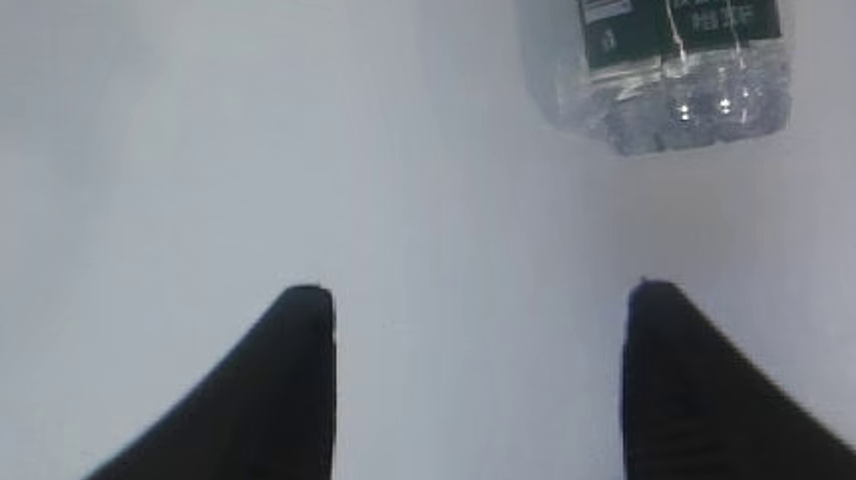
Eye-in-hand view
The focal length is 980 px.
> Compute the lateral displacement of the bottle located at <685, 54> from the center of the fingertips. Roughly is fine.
6 centimetres to the right
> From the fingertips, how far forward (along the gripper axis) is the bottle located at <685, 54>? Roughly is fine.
About 16 centimetres
